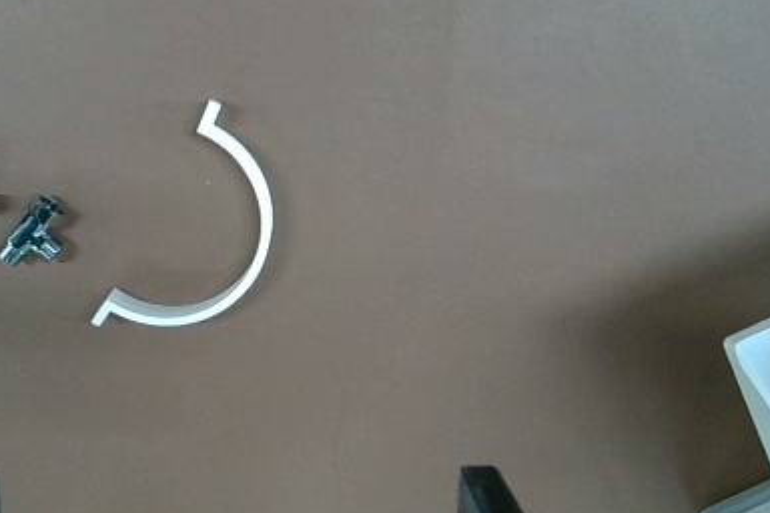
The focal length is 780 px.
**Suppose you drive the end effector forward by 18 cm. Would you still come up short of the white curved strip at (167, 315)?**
Yep

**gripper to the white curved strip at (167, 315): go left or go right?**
Left

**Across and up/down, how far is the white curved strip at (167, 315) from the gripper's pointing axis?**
7.9 cm left and 7.0 cm down

